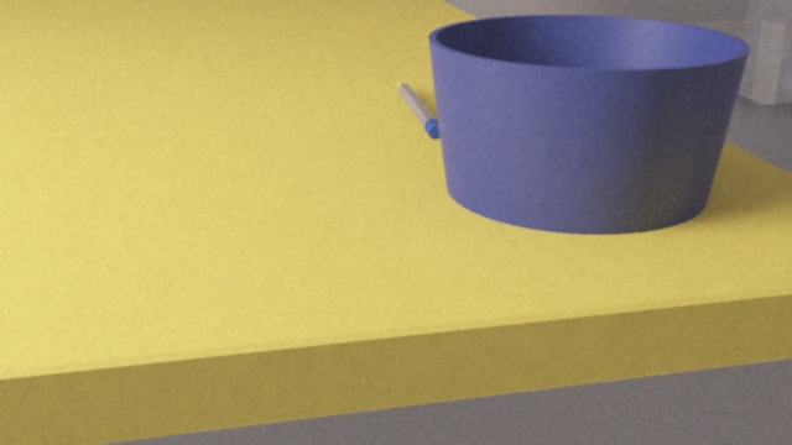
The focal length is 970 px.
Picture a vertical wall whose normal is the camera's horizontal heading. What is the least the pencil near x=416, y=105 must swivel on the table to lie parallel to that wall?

~81 deg.

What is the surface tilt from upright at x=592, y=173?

~8 deg.

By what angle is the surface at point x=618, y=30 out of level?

~84 deg.

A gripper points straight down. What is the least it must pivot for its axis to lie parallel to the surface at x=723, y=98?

~8 deg.

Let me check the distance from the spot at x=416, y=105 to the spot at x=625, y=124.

~214 mm.

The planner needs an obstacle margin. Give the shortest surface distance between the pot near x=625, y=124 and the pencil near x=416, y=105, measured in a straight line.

~41 mm.

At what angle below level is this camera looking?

~21 deg.

